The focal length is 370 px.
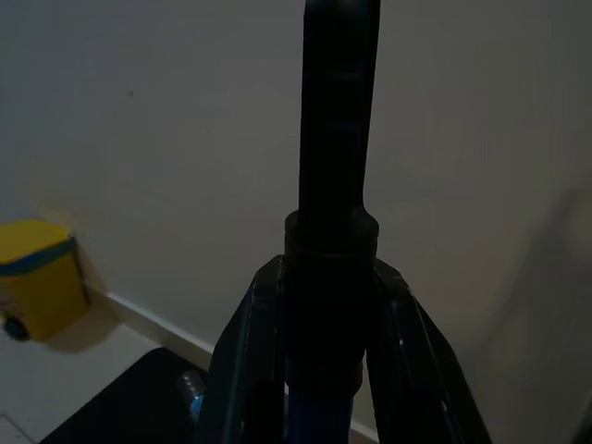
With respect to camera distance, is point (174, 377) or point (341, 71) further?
point (174, 377)

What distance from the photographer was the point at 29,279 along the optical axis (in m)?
0.95

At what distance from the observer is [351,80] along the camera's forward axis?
0.07 m

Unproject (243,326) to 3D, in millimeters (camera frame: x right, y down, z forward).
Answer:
(-10, 20, 72)

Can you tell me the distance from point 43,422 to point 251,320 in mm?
1063

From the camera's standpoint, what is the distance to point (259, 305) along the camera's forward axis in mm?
77

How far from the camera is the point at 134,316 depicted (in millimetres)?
1048

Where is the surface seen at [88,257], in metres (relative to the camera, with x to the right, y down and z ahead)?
(-0.605, 0.101, 1.062)

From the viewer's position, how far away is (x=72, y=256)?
1.06 metres

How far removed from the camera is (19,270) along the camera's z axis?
0.92 m

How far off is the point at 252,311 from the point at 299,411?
0.135 feet

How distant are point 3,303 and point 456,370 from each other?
126.5cm

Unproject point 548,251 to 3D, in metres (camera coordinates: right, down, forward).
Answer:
(0.304, 0.034, 0.444)

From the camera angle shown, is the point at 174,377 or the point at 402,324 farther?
the point at 174,377

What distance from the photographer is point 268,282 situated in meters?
0.09

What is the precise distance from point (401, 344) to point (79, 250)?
3.927 feet

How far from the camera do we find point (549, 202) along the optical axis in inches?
16.63

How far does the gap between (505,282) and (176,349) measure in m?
0.83

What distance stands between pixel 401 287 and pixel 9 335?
1325mm

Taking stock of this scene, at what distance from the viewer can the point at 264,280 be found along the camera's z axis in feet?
0.28
